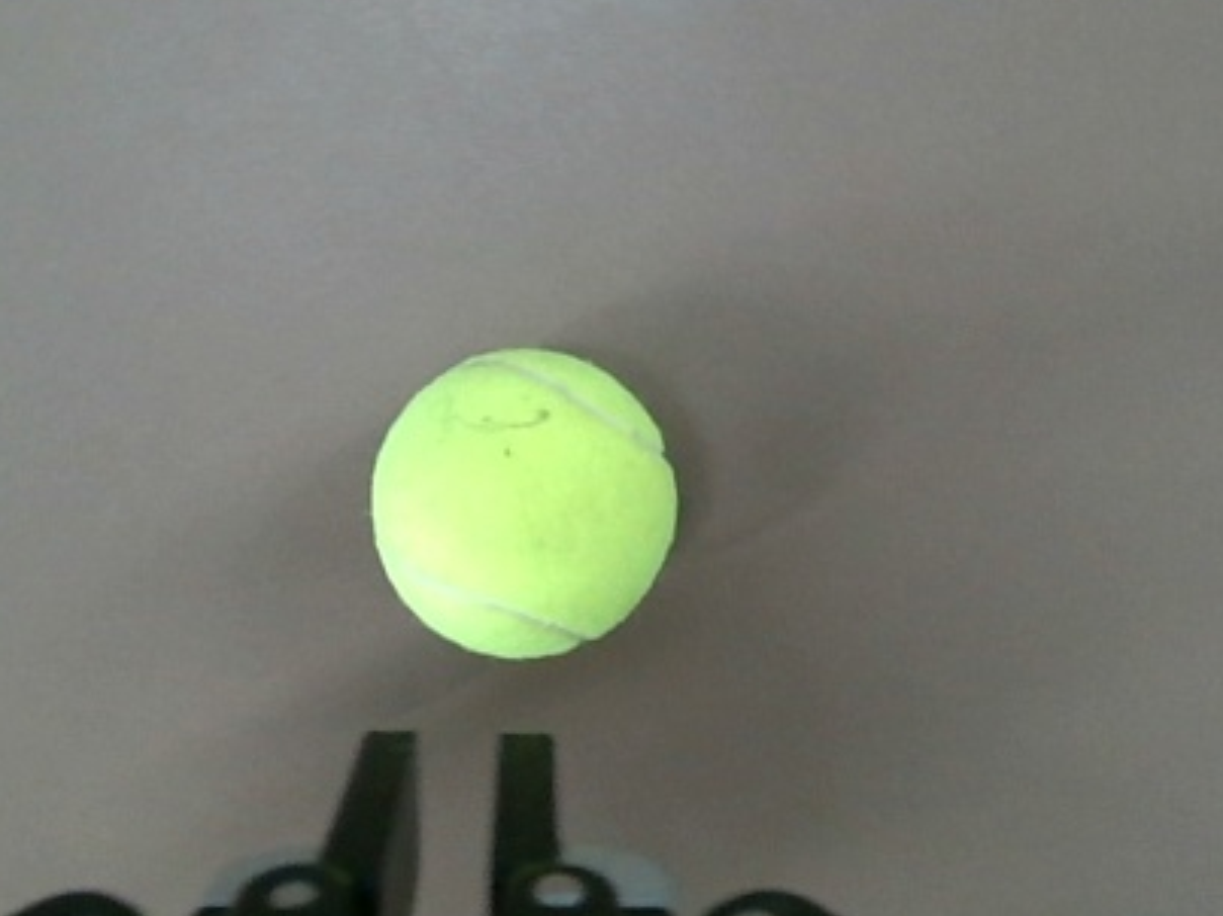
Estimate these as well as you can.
Question: Find the true width of the tennis ball.
(a) 3 centimeters
(b) 6 centimeters
Answer: b

Question: Give me the range from the camera to the tennis ball.
(a) 41 centimeters
(b) 24 centimeters
(c) 8 centimeters
(d) 14 centimeters
Answer: b

